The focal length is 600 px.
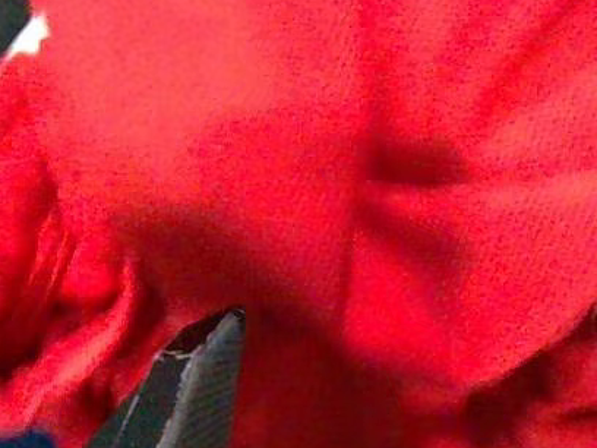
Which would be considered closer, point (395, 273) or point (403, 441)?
point (395, 273)

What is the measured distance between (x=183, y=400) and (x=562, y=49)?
0.085 metres

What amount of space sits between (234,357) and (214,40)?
0.049 m

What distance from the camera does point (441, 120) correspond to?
0.098 metres

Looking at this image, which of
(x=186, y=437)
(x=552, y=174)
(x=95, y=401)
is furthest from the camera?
(x=95, y=401)

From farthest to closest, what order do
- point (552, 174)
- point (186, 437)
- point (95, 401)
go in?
point (95, 401) → point (552, 174) → point (186, 437)

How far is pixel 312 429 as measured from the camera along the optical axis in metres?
0.137

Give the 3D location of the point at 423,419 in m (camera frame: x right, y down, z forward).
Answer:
(0.030, 0.047, 0.139)

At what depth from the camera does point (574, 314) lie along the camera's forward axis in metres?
0.100

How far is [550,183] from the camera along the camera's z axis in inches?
3.84

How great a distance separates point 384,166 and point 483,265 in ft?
0.079

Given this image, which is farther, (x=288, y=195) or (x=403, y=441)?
(x=403, y=441)

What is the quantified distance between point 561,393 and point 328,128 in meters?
0.085

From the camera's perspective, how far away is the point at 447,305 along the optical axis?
103mm

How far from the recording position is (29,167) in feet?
0.363

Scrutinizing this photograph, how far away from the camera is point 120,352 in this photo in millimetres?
125

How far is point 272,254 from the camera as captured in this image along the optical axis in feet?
0.333

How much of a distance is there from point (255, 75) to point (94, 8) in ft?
0.091

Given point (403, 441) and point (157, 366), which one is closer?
point (157, 366)

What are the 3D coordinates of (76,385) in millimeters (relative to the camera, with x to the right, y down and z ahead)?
(-44, 33, 122)

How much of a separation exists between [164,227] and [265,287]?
0.020 m

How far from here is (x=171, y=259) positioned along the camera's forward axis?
10.7cm

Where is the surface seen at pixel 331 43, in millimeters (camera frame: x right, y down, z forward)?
(5, -27, 91)
